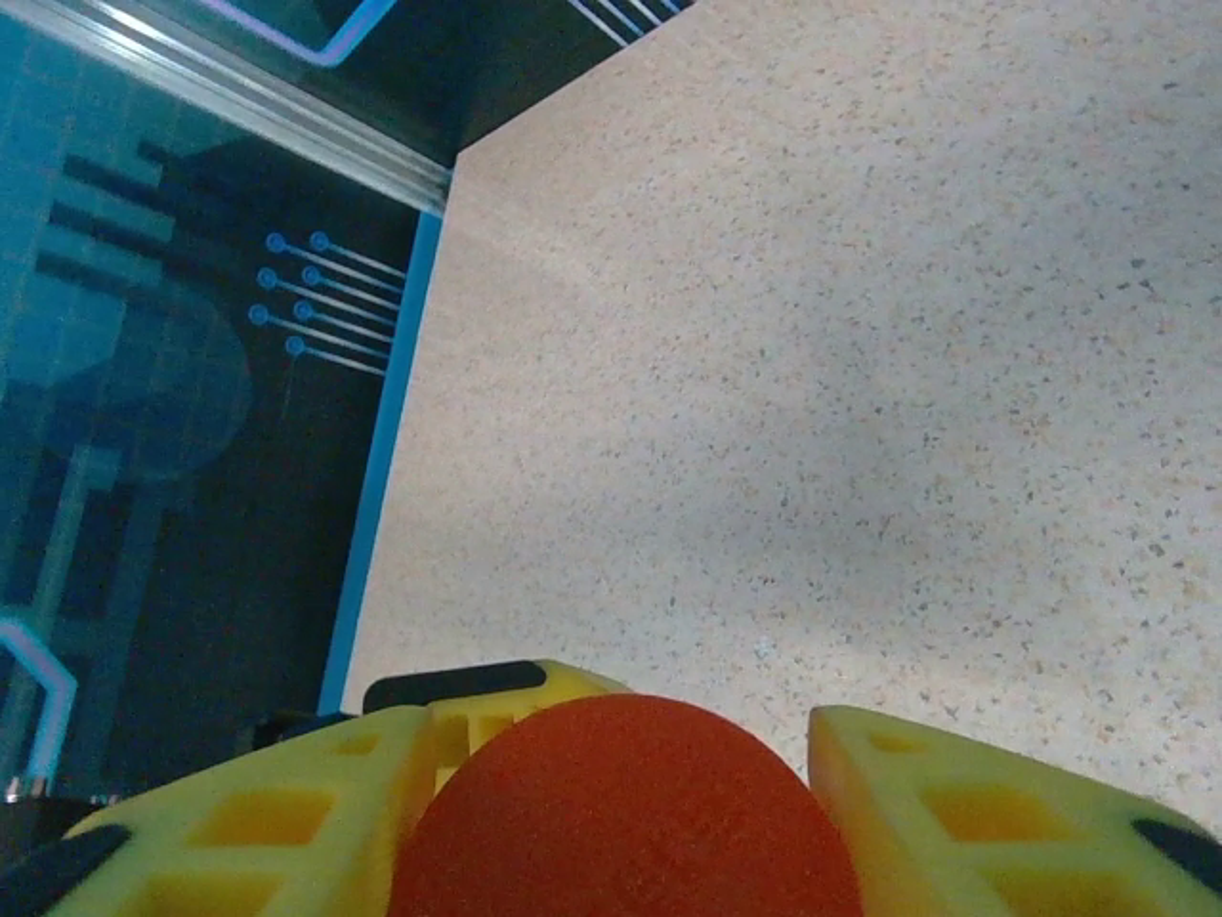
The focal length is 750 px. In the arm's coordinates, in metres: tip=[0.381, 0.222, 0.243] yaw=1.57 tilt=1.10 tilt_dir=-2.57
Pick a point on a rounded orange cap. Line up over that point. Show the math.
Rounded orange cap: at (629, 814)
Going straight down, the gripper lands at: (624, 743)
Gap right in the picture ≈ 0.014 m
Gap up in the picture ≈ -0.007 m
Picture right, in the arm's axes = (cos(yaw), sin(yaw)) = (cos(1.57), sin(1.57)) = (0.001, 1.000)
Picture up, in the arm's axes = (-sin(yaw), cos(yaw)) = (-1.000, 0.001)
Move = gap right · picture right + gap up · picture up = 0.014 · (0.001, 1.000) + (-0.007) · (-1.000, 0.001) = (0.007, 0.014) m
New position = tip + move = (0.381, 0.222) + (0.007, 0.014) = (0.388, 0.236) m
Length of the move = √(0.007² + 0.014²) = 0.016 m
Lined up before the move (within 0.02 m)? 0.016 < 0.02, so yes
